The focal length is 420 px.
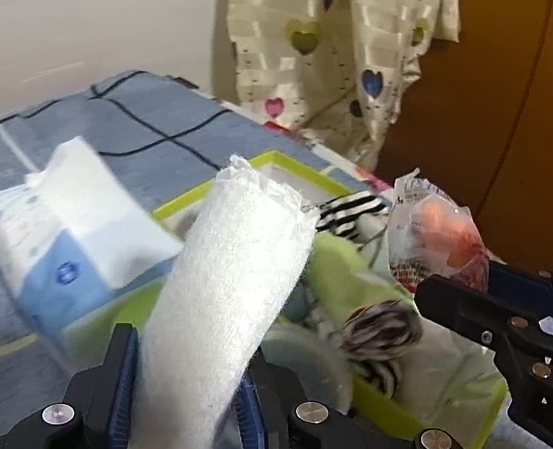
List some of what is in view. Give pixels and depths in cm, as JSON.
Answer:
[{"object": "rolled white towel", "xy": [222, 308], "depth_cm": 9.6}, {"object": "blue-and-white tissue pack", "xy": [81, 234], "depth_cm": 21.6}, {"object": "tray", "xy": [437, 416], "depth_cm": 22.9}, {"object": "striped sock roll", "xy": [377, 332], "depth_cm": 21.7}]

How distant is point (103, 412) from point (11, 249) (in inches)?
7.30

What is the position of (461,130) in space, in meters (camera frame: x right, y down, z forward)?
(0.472, -0.228, 0.947)

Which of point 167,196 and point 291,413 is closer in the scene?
point 291,413

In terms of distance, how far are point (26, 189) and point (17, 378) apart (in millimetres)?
128

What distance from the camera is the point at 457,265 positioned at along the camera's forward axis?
6.45 inches

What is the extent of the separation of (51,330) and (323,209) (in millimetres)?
218

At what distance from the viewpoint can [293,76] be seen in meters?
0.77

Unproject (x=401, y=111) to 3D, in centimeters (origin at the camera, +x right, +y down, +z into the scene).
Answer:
(34.5, -29.3, 105.0)

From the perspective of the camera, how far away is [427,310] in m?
0.16

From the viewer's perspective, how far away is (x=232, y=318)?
3.76 inches

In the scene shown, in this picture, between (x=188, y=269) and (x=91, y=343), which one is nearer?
(x=188, y=269)

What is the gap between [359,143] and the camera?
2.433 ft

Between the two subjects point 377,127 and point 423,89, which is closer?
point 377,127

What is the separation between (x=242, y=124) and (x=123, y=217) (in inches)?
11.16

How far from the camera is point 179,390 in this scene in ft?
0.30

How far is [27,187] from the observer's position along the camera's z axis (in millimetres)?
241

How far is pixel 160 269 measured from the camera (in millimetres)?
217
